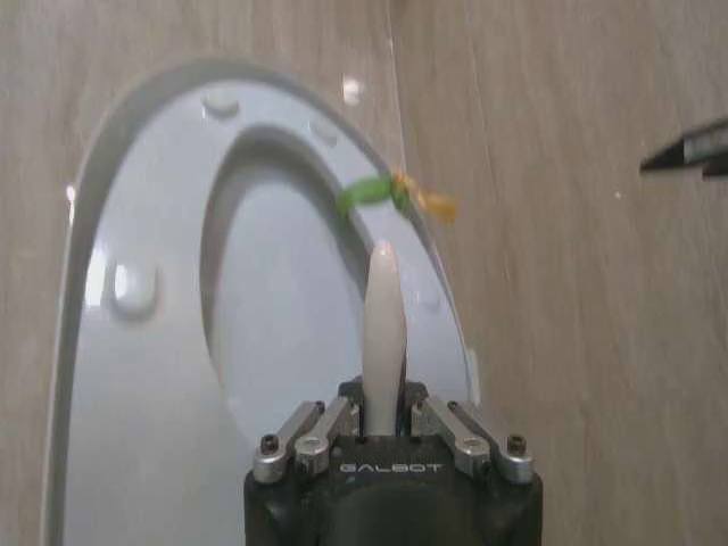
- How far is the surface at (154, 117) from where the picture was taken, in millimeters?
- Somewhere near 389 mm.
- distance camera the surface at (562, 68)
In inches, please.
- It's about 26.0 in away.
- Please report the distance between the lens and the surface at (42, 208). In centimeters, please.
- The camera is 55.4 cm from the surface at (42, 208).
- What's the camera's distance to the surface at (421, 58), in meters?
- Roughly 0.979 m.
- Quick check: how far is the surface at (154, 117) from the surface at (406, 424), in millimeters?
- roughly 370 mm
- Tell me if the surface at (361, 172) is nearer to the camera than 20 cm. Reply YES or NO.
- NO
